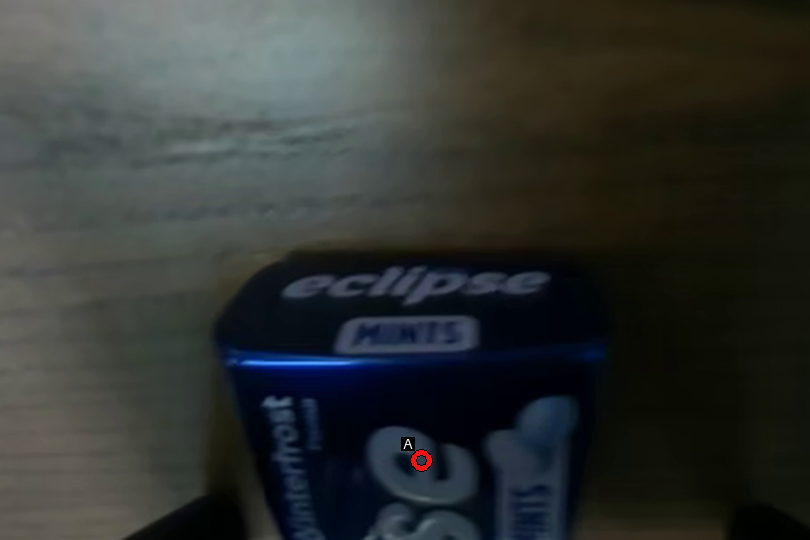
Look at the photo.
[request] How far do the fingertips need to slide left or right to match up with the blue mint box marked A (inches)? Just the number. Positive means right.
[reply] -0.3
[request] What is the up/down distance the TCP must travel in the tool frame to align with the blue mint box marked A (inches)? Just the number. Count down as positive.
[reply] -1.3
